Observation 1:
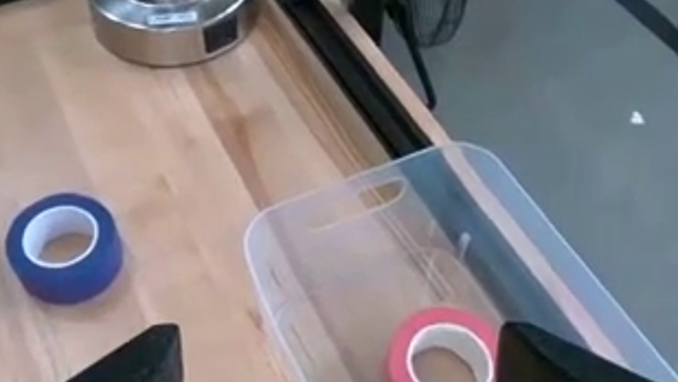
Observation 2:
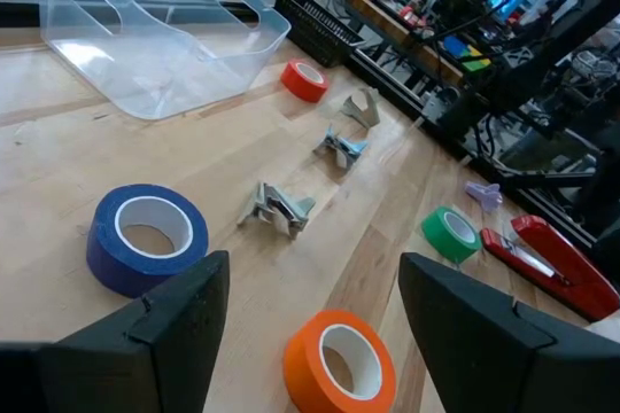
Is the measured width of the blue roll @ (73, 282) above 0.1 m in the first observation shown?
no
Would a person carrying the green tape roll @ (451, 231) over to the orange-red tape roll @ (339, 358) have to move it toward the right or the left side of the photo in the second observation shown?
left
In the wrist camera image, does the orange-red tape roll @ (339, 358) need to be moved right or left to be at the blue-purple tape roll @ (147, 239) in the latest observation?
left
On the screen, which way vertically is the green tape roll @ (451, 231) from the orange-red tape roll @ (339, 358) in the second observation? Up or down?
up
